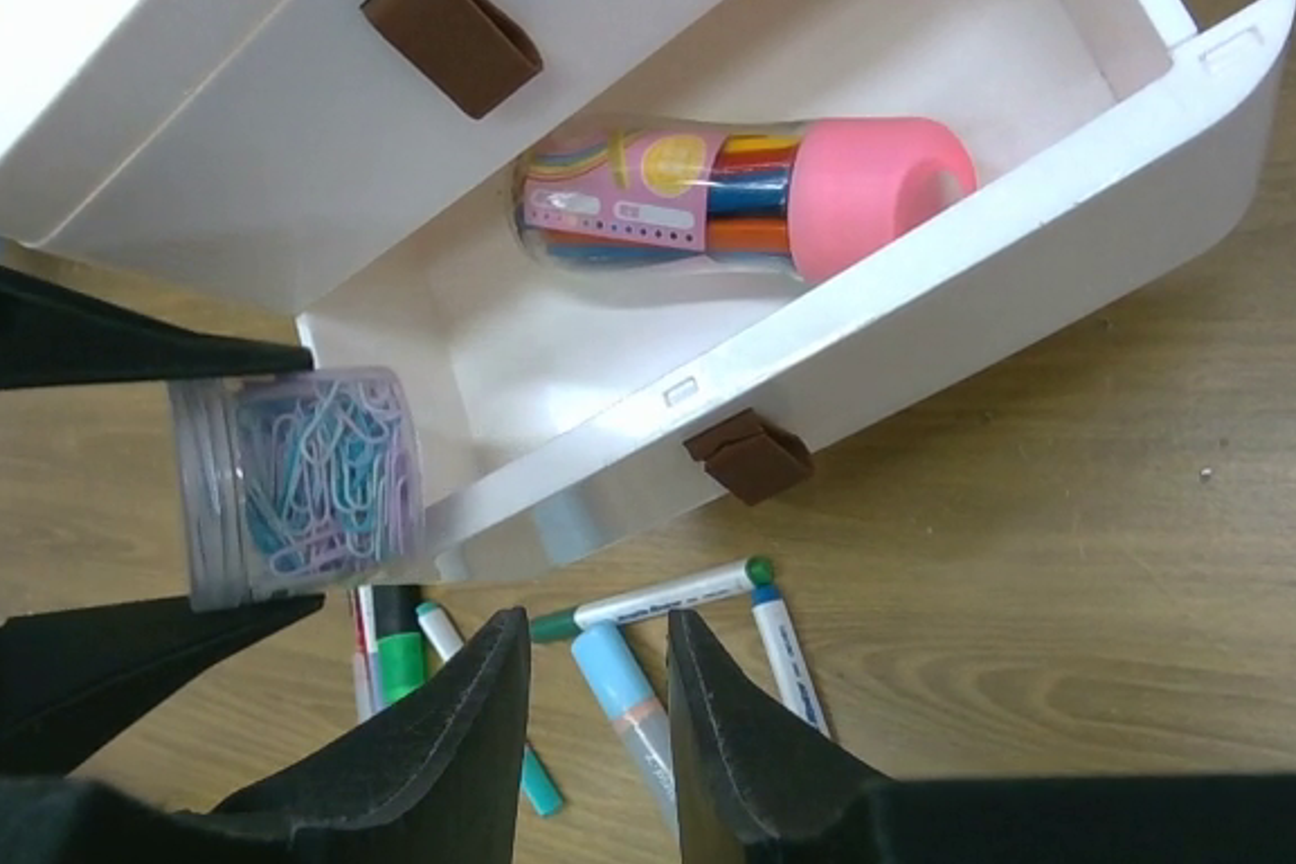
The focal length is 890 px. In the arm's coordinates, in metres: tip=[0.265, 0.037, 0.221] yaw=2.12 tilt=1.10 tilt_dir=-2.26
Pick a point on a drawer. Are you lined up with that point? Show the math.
Drawer: pixel (1112, 124)
Where the gripper would land if lowered straight down: (922, 625)
Offset right in the image: about 0.080 m
Offset up in the image: about 0.093 m
Image right, in the arm's axes = (cos(yaw), sin(yaw)) = (cos(2.12), sin(2.12)) = (-0.522, 0.853)
Image up, in the arm's axes = (-sin(yaw), cos(yaw)) = (-0.853, -0.522)
Move = offset right * image right + offset up * image up = 0.080 * (-0.522, 0.853) + 0.093 * (-0.853, -0.522) = (-0.121, 0.020) m
New position = tip + move = (0.265, 0.037) + (-0.121, 0.020) = (0.144, 0.057) m
Length of the move = sqrt((-0.121)^2 + 0.020^2) = 0.123 m
Lined up (within 0.02 m)? 0.123 >= 0.02, so no
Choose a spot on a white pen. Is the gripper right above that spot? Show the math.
White pen: pixel (768, 608)
Where the gripper would land if lowered straight down: (922, 625)
Offset right in the image: about -0.056 m
Offset up in the image: about 0.008 m
Image right, in the arm's axes = (cos(yaw), sin(yaw)) = (cos(2.12), sin(2.12)) = (-0.522, 0.853)
Image up, in the arm's axes = (-sin(yaw), cos(yaw)) = (-0.853, -0.522)
Move = offset right * image right + offset up * image up = -0.056 * (-0.522, 0.853) + 0.008 * (-0.853, -0.522) = (0.022, -0.052) m
New position = tip + move = (0.265, 0.037) + (0.022, -0.052) = (0.287, -0.015) m
Length of the move = sqrt(0.022^2 + (-0.052)^2) = 0.056 m
Lined up (within 0.02 m)? 0.056 >= 0.02, so no
